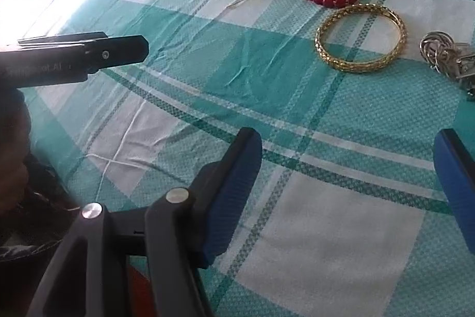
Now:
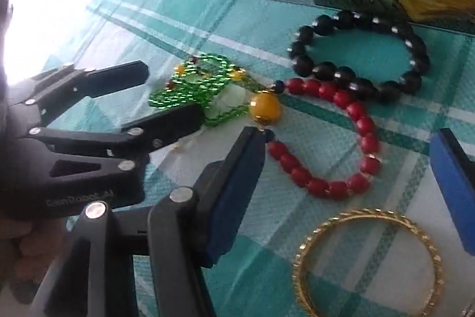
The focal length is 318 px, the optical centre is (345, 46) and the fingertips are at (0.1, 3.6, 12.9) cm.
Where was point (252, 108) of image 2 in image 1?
out of view
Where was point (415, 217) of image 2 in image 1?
[386, 7]
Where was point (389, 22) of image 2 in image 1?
out of view
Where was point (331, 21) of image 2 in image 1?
out of view
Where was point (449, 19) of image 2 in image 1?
out of view
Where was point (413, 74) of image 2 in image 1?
out of view
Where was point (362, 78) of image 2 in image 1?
out of view
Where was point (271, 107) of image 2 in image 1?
out of view
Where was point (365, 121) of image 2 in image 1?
out of view
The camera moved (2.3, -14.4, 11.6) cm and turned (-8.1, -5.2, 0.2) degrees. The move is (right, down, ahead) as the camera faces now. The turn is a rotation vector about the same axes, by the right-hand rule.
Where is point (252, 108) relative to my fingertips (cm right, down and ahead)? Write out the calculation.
Same point in image 1: out of view, so can't triangulate
Depth by eye: about 16.6 cm
Right of the camera: about -5.1 cm
Down from the camera: about 3.4 cm
Offset = (right, down, depth) - fingertips = (-5.1, 3.4, 16.6) - (0.1, 3.6, 12.9) = (-5.2, -0.2, 3.7) cm
Between the fingers? no
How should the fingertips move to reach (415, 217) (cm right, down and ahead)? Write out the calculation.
Same point in image 1: (386, 7)
Lens distortion: too large to triangulate
Depth by eye: about 12.8 cm
Right of the camera: about 3.2 cm
Down from the camera: about 7.8 cm
Offset = (right, down, depth) - fingertips = (3.2, 7.8, 12.8) - (0.1, 3.6, 12.9) = (3.1, 4.2, -0.1) cm
Between the fingers? no
